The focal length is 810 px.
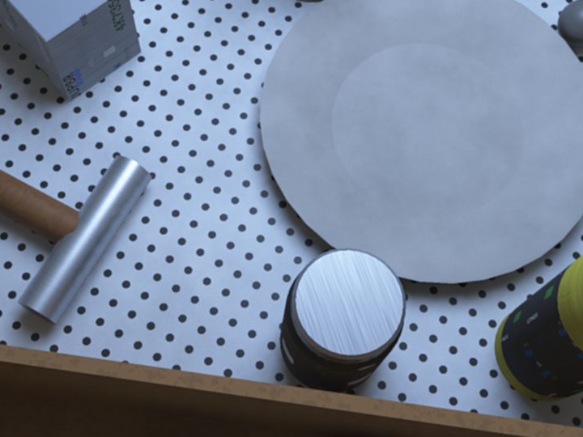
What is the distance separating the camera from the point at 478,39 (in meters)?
0.58

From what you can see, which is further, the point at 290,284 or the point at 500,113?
the point at 500,113

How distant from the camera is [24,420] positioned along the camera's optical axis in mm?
479

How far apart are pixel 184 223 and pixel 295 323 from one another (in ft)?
0.48

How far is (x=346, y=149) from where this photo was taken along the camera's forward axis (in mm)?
551

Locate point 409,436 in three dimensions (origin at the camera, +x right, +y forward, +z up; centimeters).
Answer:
(6.2, 43.2, -11.5)

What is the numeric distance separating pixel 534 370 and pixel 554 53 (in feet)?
0.77

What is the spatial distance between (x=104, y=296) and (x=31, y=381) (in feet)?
0.30

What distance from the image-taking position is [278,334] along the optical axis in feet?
1.67

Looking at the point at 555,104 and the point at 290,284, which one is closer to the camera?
the point at 290,284

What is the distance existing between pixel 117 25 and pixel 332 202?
18.1cm

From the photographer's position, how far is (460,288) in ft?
1.72

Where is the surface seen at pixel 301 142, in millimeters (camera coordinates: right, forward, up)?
(7, 542, 50)

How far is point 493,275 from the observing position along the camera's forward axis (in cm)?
50.9

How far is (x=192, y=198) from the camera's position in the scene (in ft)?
1.76

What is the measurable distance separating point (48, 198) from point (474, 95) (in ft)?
0.97

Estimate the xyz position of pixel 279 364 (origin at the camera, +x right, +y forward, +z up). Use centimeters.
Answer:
(-0.7, 50.2, -9.0)

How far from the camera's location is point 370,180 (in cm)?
54.4

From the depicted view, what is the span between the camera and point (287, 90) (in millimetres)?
553

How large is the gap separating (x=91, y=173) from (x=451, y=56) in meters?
0.27
